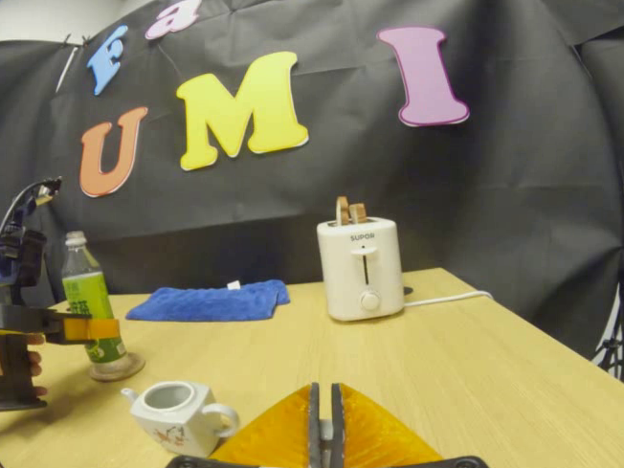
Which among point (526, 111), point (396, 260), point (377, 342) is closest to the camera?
point (377, 342)

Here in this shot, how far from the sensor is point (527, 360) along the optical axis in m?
0.256

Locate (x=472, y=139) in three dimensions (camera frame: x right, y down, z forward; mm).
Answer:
(360, -260, 630)

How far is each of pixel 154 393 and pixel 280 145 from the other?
667 millimetres

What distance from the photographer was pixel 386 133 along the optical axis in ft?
2.208

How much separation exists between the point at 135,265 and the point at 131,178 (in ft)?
1.007

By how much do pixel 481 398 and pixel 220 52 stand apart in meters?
1.069

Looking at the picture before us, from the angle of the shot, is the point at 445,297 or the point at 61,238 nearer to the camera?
the point at 445,297

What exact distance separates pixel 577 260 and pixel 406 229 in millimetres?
447

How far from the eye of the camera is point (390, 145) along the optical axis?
67.7 cm

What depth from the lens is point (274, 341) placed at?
0.434 metres

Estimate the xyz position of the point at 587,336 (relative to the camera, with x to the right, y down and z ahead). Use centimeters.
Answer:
(73.1, 27.2, 54.9)

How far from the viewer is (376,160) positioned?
69.1 cm

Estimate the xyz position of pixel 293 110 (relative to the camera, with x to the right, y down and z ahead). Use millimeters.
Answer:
(-47, -349, 725)

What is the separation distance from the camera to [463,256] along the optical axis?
691 mm

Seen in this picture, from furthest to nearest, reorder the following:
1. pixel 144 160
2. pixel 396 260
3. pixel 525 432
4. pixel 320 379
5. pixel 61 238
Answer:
pixel 61 238
pixel 144 160
pixel 396 260
pixel 320 379
pixel 525 432

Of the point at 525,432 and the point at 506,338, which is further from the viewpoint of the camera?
the point at 506,338

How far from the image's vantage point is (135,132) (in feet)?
2.785

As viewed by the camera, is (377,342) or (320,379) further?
(377,342)

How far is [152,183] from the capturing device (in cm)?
83.2

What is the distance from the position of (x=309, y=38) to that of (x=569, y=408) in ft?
3.189

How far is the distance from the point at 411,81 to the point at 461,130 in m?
0.173

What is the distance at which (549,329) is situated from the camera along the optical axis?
23.58 inches
